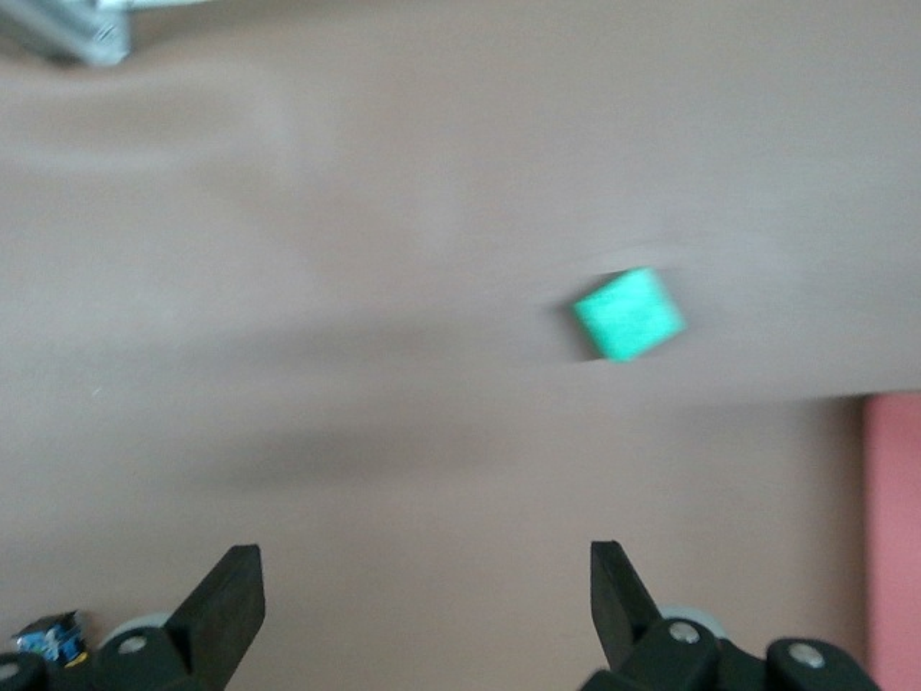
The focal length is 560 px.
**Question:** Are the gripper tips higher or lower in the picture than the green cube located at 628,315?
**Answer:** The gripper tips are lower in the picture.

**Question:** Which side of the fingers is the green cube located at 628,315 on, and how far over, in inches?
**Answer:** Roughly 4.8 in right.

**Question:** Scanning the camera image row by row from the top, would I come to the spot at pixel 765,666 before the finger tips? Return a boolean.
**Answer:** False.

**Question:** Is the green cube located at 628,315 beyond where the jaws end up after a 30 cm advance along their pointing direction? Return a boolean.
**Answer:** false

